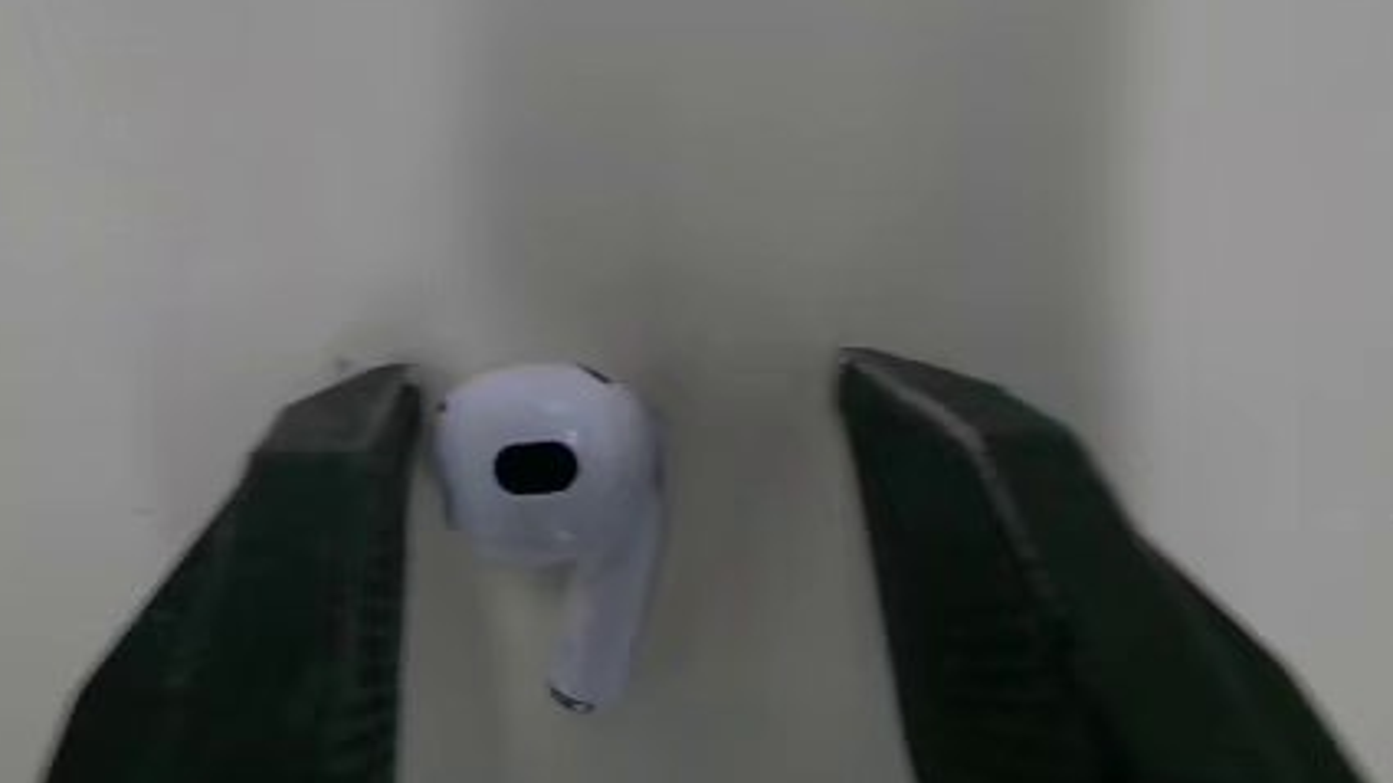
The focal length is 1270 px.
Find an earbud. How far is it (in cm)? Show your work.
Position in the image: (549, 463)
Edges: (475, 543), (658, 531)
Span in the image = sqrt((658 - 475)**2 + (543 - 531)**2) = 183 px
Physical span ~ 1.5 cm
Depth = focal length * physical span / span in the image = 1270 * 1.5 / 183 = 10.4 cm
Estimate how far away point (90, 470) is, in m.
0.11
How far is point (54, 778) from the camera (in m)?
0.06
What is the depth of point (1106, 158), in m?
0.10
